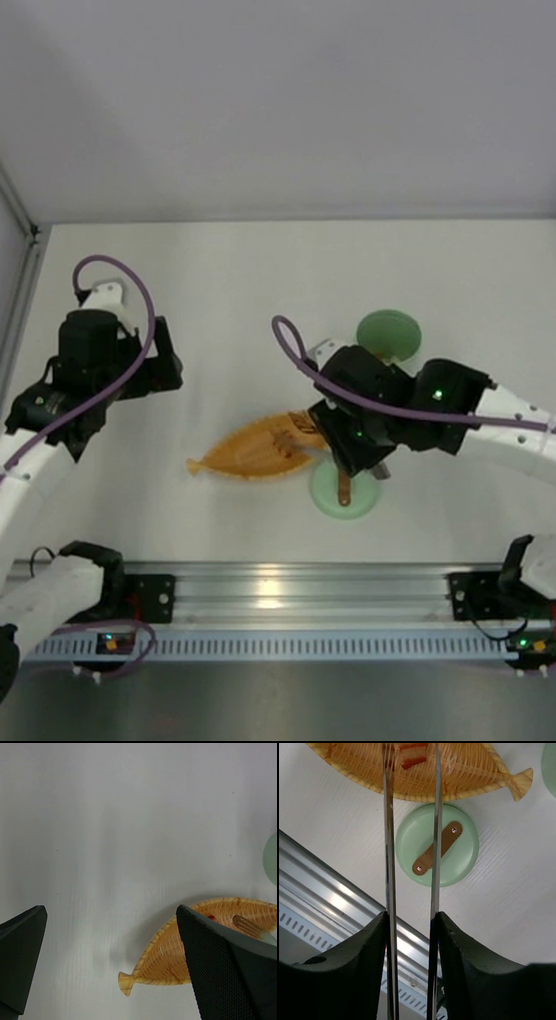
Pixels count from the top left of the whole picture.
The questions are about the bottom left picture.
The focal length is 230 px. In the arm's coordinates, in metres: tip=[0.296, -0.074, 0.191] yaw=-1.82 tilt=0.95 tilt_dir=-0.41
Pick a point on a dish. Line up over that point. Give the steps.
Dish: at (168, 965)
Spot straight below the gripper: (85, 903)
Offset right in the image ≈ 0.119 m
Offset up in the image ≈ -0.090 m
Image right, in the arm's axes = (cos(yaw), sin(yaw)) = (cos(-1.82), sin(-1.82)) = (-0.247, -0.969)
Image up, in the arm's axes = (-sin(yaw), cos(yaw)) = (0.969, -0.247)
Move = offset right * image right + offset up * image up = 0.119 * (-0.247, -0.969) + (-0.090) * (0.969, -0.247) = (-0.117, -0.093) m
Target = tip + move = (0.296, -0.074) + (-0.117, -0.093) = (0.179, -0.167) m
Length of the move = sqrt((-0.117)^2 + (-0.093)^2) = 0.149 m
Lined up before the move (within 0.02 m)? 0.149 >= 0.02, so no
